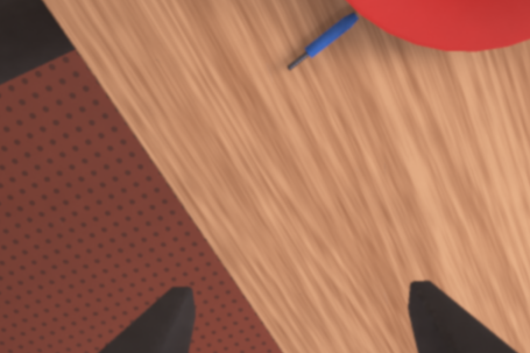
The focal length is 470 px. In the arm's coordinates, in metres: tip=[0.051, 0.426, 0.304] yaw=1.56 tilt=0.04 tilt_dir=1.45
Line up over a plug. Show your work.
Plug: pixel (326, 39)
Where the gripper would land: (282, 60)
Gap right in the image ≈ 0.030 m
Gap up in the image ≈ 0.016 m
Image right, in the arm's axes = (cos(yaw), sin(yaw)) = (cos(1.56), sin(1.56)) = (0.011, 1.000)
Image up, in the arm's axes = (-sin(yaw), cos(yaw)) = (-1.000, 0.011)
Move = gap right × image right + gap up × image up = 0.030 × (0.011, 1.000) + 0.016 × (-1.000, 0.011) = (-0.016, 0.030) m
Goal = tip + move = (0.051, 0.426) + (-0.016, 0.030) = (0.035, 0.456) m
Distance to move = √((-0.016)² + 0.030²) = 0.034 m
Lined up before the move (within 0.02 m)? 0.034 ≥ 0.02, so no
